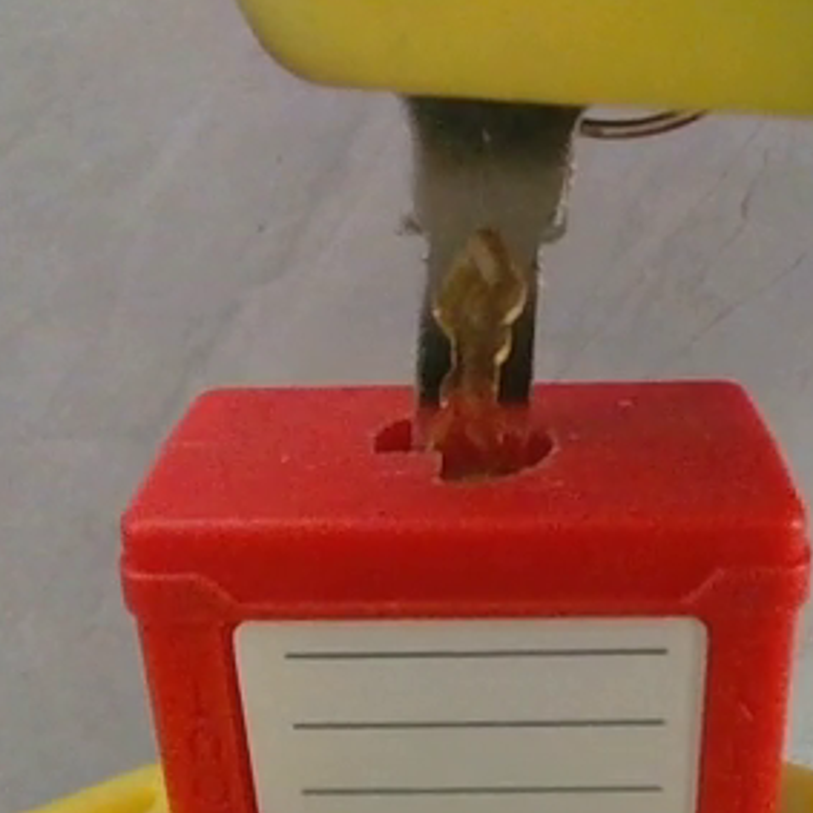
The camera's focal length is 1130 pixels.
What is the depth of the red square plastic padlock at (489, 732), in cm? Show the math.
True size ≈ 3.6 cm
Opposite edges: (159, 732), (782, 732)
Size in the image = 782 − 159 = 623 px
Distance = focal length × true size ÷ size in the image = 1130 × 3.6 ÷ 623 = 6.5 cm
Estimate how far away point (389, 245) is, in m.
0.36
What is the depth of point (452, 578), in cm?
6.1
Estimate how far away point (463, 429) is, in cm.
6.7
